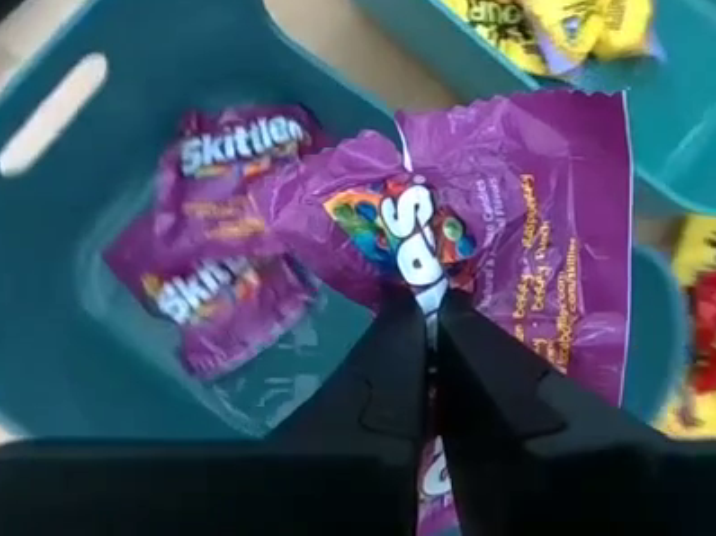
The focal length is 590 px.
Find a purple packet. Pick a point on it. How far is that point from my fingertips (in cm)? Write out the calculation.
Where the fingertips would meet: pixel (438, 320), depth: about 11.0 cm
Purple packet: pixel (232, 146), depth: about 22.6 cm
Ahead = object depth - fingertip depth = 22.6 - 11.0 = 11.6 cm
Right of the fingertips: about -6.9 cm
Down from the fingertips: about -4.7 cm
Straight-line distance = sqrt(ahead^2 + right^2 + down^2) = sqrt(11.6^2 + (-6.9)^2 + (-4.7)^2) = 14.3 cm
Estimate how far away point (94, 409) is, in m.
0.183
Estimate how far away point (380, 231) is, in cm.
10.1
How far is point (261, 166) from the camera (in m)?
0.225
